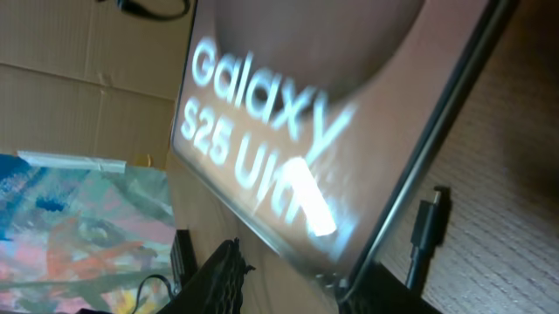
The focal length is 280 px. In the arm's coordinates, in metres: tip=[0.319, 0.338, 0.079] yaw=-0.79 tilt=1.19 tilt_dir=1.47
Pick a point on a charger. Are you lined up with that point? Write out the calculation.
Charger: at (427, 228)
Going straight down, the gripper lands at: (428, 261)
Error right in the picture ~ 0.004 m
Error up in the picture ~ 0.016 m
Picture right, in the arm's axes = (cos(yaw), sin(yaw)) = (cos(-0.79), sin(-0.79)) = (0.704, -0.710)
Picture up, in the arm's axes = (-sin(yaw), cos(yaw)) = (0.710, 0.704)
Move = error right * picture right + error up * picture up = 0.004 * (0.704, -0.710) + 0.016 * (0.710, 0.704) = (0.014, 0.008) m
Target = tip + move = (0.319, 0.338) + (0.014, 0.008) = (0.333, 0.346) m
Length of the move = sqrt(0.014**2 + 0.008**2) = 0.016 m
Lined up (within 0.02 m)? 0.016 < 0.02, so yes
